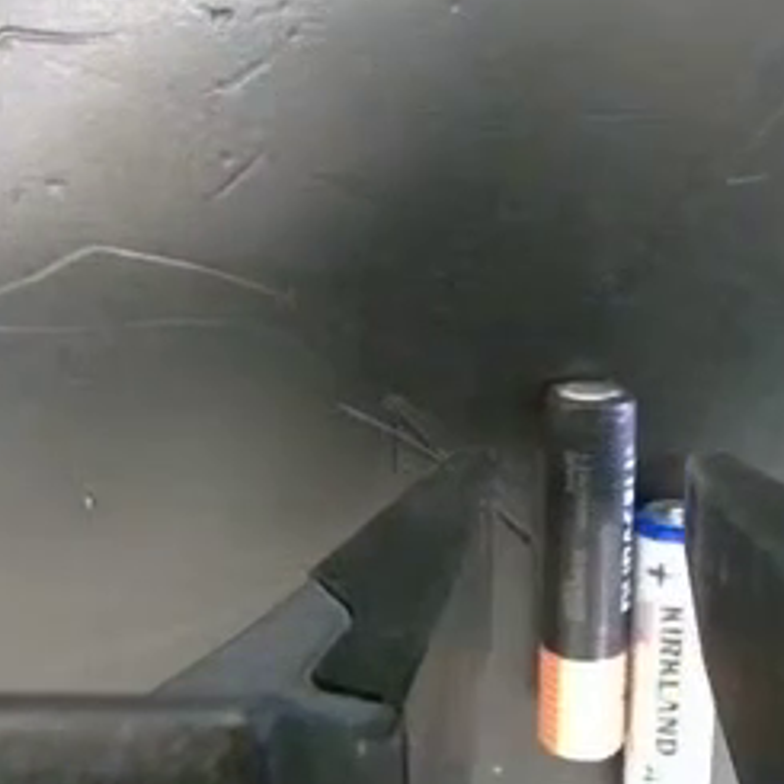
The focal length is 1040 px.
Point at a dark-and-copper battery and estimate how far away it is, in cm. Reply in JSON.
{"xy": [587, 564], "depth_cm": 11.2}
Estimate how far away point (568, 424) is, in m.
0.11
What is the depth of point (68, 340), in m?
0.12
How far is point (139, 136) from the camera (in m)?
0.11
